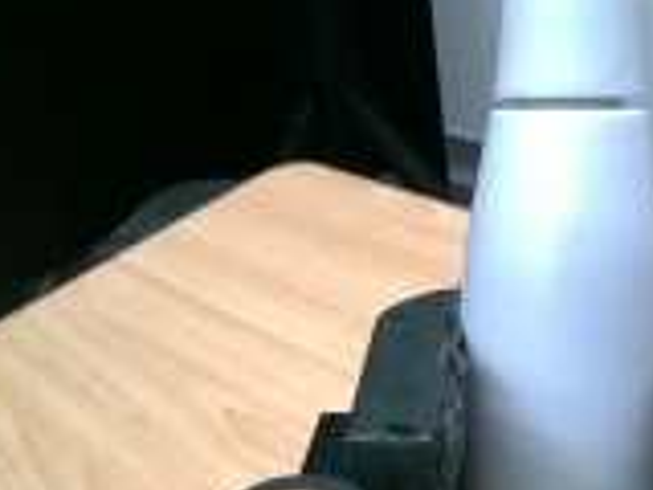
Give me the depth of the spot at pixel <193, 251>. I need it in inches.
19.9 inches
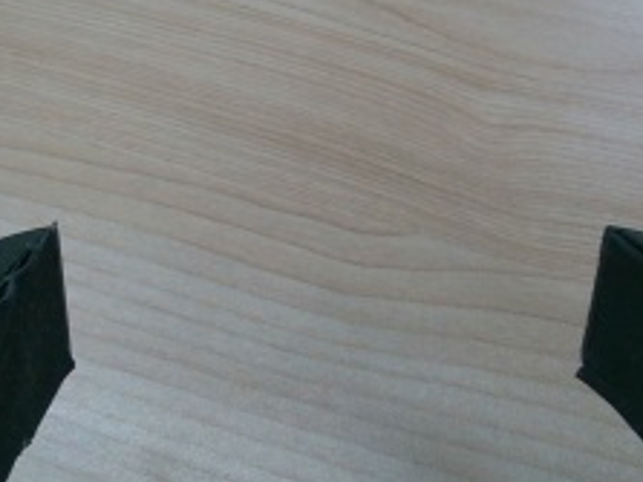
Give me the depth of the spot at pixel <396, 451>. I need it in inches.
5.4 inches
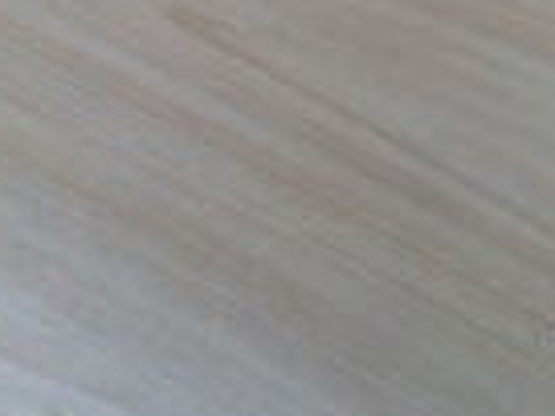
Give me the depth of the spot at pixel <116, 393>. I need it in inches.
7.4 inches
